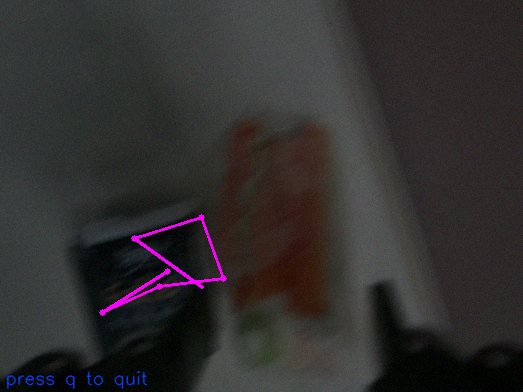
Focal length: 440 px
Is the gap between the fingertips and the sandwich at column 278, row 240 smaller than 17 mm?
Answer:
Nope
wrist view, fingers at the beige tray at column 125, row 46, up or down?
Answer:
up
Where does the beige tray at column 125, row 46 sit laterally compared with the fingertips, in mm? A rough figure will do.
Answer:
left by 88
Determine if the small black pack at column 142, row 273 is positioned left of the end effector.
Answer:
Yep
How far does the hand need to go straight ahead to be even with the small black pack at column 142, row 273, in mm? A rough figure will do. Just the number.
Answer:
44
